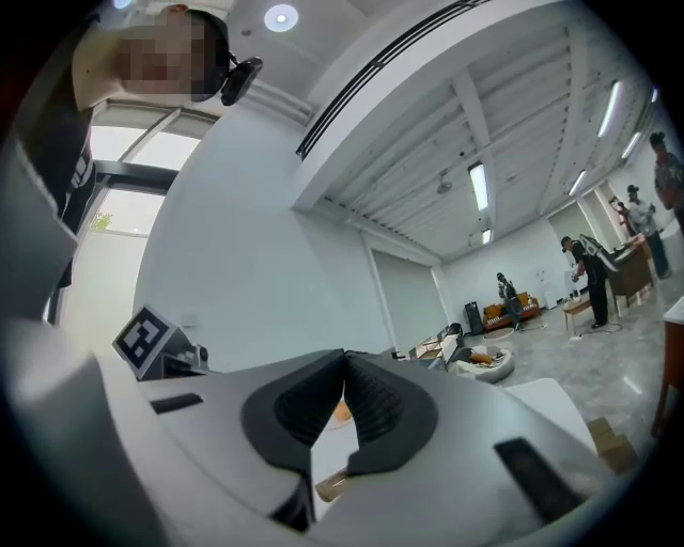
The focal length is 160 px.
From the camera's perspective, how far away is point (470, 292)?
14.760 ft

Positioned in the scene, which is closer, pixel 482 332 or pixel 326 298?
pixel 326 298

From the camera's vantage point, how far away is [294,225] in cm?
160.3

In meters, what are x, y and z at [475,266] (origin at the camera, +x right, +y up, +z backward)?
(4.415, 0.096, -4.493)

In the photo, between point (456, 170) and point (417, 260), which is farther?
point (417, 260)

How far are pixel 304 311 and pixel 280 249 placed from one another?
0.585 metres

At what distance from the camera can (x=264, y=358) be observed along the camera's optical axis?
940 millimetres

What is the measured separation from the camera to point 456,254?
16.203 feet

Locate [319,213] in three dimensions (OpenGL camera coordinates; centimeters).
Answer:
(-29.9, 70.5, -193.7)

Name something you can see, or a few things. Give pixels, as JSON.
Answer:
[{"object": "wooden handle", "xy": [330, 485]}]

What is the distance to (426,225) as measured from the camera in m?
3.050

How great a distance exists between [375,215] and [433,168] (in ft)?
3.575

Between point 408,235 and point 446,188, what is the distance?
5.901ft

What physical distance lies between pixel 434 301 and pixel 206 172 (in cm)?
515.9

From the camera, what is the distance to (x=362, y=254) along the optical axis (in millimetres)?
2232

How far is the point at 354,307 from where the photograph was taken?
1699mm

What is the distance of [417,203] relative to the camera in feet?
7.670

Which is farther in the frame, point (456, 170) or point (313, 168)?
point (456, 170)
